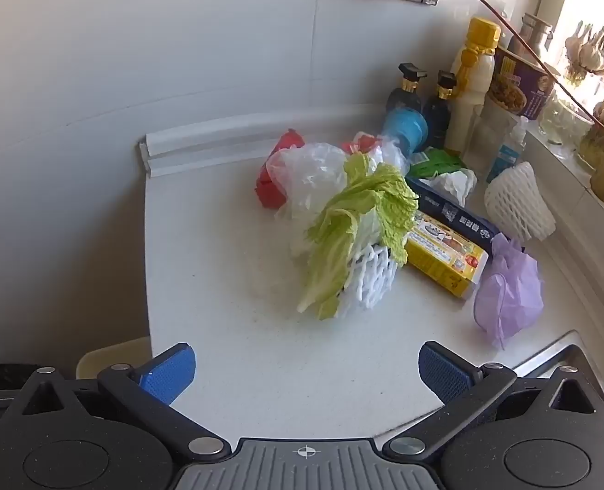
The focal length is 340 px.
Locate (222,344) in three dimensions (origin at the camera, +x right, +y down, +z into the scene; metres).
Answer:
(-0.080, 0.099, 0.328)

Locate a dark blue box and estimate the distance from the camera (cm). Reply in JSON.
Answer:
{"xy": [455, 212], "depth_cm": 42.3}

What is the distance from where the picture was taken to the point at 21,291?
0.566m

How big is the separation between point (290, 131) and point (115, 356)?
1.821 feet

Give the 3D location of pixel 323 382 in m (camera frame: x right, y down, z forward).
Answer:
(0.020, 0.131, 0.310)

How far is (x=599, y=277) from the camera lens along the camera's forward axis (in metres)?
0.365

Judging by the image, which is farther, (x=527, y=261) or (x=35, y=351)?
(x=35, y=351)

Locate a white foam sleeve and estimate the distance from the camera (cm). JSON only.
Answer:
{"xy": [519, 207], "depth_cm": 41.9}

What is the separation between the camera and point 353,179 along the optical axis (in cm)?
35.7

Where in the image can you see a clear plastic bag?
(312,175)

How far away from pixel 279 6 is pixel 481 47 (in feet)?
1.011

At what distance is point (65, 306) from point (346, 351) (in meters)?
0.677

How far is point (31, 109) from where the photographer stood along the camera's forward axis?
0.344 m

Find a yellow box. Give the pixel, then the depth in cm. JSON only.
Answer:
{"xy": [446, 253], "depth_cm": 38.3}

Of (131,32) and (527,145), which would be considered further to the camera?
(527,145)

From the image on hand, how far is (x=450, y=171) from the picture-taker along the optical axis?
484mm

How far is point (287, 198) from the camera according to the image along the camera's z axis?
0.426 meters

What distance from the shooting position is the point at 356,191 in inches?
12.84

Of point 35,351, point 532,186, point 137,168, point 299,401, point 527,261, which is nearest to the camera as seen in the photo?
point 299,401

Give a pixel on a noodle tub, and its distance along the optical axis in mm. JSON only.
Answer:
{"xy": [522, 83], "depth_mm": 449}

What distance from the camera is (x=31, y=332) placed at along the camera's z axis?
673mm

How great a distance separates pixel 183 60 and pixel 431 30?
390mm

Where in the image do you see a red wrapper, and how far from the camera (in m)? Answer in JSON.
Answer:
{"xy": [270, 187], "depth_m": 0.423}
